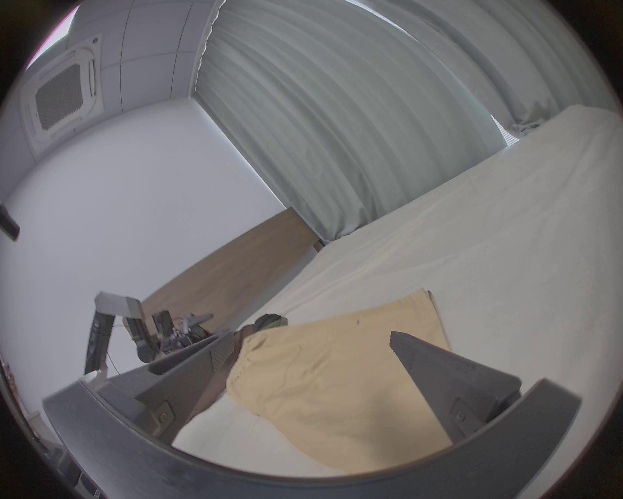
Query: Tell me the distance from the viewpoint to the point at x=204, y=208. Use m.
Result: 1.13 meters
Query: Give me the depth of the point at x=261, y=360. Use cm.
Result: 36 centimeters
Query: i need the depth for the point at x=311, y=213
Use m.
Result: 1.41 meters
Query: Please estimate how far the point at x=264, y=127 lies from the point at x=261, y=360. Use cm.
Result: 152 centimeters
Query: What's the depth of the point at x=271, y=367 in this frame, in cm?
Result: 32 centimeters
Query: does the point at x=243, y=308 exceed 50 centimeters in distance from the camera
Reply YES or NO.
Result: YES
